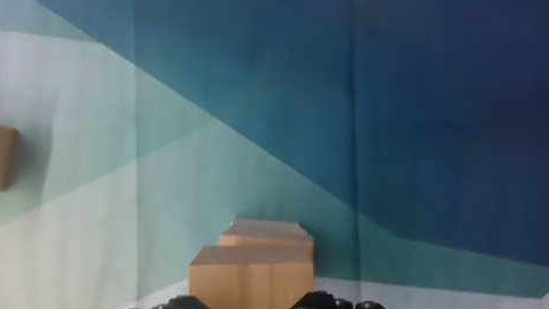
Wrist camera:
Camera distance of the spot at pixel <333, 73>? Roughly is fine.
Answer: The camera is 49cm from the spot at pixel <333, 73>.
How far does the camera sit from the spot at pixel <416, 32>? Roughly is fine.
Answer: 49cm from the camera.
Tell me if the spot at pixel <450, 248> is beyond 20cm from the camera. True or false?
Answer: True
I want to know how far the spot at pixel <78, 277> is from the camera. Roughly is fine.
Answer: Its depth is about 48cm.
